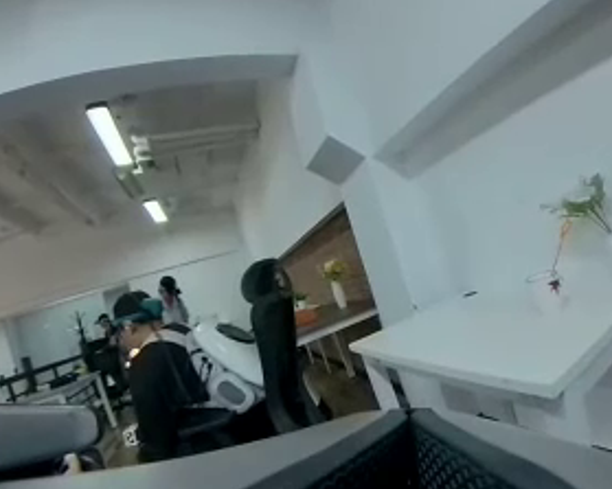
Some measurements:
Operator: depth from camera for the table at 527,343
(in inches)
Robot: approximately 20.2 inches
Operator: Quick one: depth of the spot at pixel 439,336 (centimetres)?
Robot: approximately 80.1 centimetres
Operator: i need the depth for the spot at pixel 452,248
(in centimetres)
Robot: approximately 133.8 centimetres
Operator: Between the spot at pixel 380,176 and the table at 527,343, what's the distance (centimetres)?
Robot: approximately 111.9 centimetres
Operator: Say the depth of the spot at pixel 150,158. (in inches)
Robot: approximately 147.9 inches
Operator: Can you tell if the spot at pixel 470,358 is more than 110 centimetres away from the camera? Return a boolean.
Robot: false
